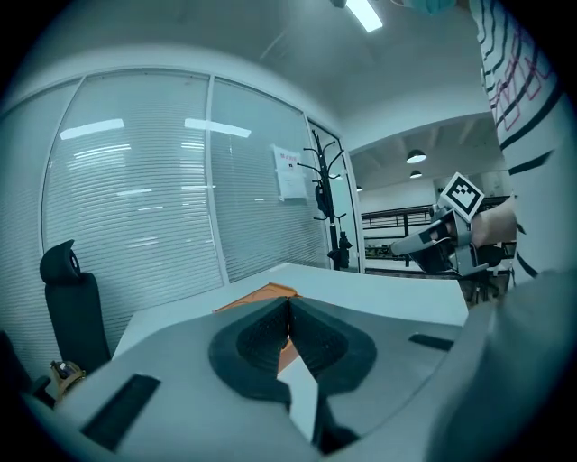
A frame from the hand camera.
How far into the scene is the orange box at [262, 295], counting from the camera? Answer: About 45.4 cm
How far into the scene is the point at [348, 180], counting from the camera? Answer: About 217.4 cm
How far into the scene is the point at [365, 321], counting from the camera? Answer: About 6.1 cm
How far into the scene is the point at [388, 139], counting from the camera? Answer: About 170.2 cm
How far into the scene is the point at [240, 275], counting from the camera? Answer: About 83.2 cm
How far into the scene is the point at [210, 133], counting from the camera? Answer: About 71.5 cm
